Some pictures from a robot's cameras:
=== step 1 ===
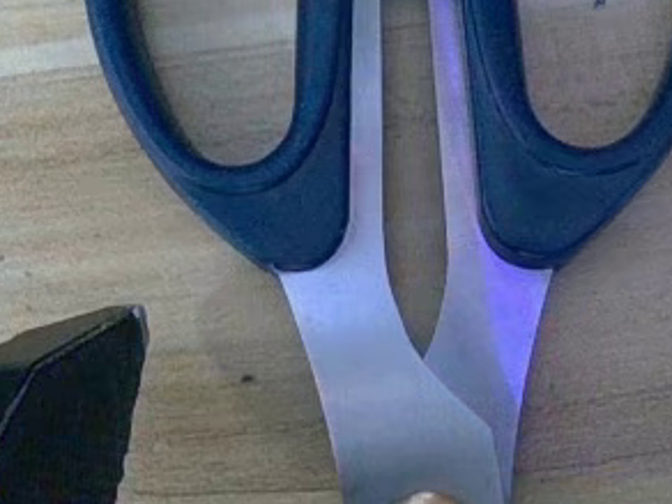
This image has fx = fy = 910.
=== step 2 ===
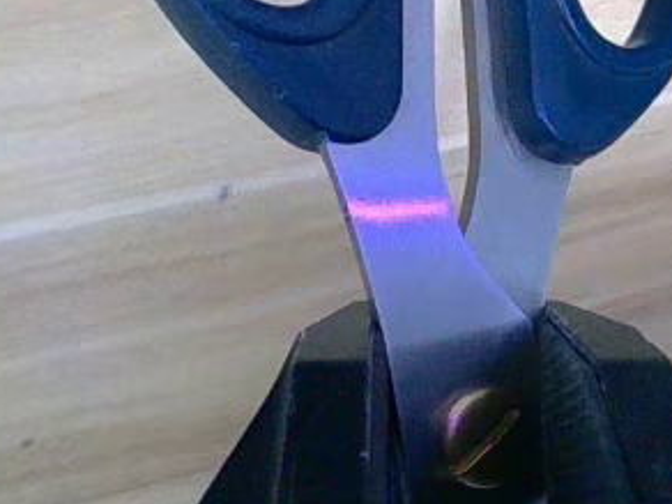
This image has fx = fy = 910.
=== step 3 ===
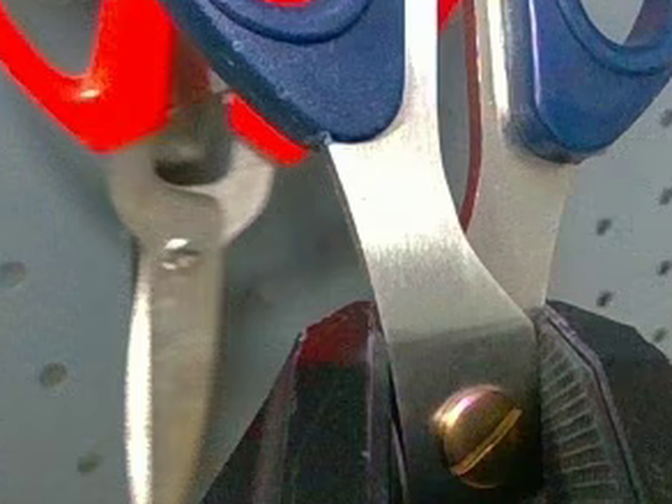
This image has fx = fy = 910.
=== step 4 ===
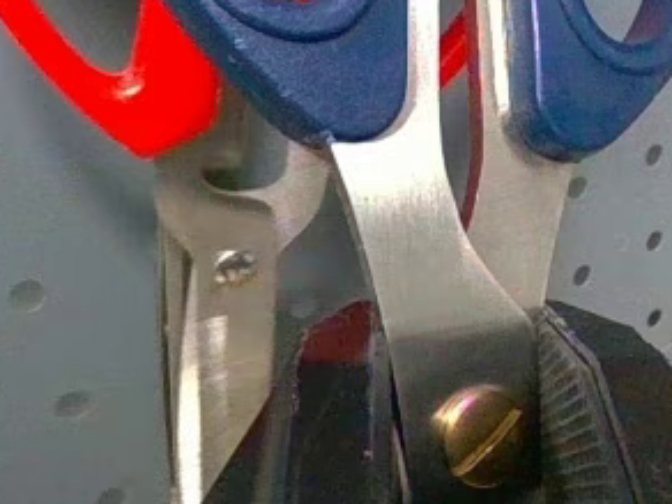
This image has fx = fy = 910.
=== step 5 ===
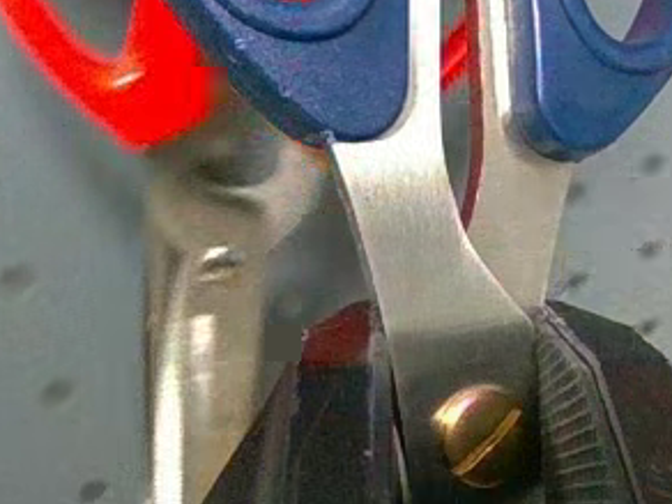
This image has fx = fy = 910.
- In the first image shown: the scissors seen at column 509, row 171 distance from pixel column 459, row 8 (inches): 1
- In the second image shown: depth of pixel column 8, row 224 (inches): 8
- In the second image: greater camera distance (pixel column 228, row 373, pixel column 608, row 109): pixel column 228, row 373
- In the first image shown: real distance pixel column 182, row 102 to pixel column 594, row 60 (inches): 2
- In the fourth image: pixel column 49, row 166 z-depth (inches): 6
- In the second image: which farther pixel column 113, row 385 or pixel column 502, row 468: pixel column 113, row 385
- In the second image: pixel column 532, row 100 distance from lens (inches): 4
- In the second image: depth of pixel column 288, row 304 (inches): 7
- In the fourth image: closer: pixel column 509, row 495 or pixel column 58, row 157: pixel column 509, row 495
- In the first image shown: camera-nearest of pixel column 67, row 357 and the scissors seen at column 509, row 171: pixel column 67, row 357
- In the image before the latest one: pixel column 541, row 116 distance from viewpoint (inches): 4
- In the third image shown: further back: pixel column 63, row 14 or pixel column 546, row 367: pixel column 63, row 14
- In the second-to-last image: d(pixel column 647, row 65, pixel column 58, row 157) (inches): 4
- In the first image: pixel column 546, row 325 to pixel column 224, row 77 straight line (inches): 2
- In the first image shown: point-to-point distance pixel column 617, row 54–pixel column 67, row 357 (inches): 3
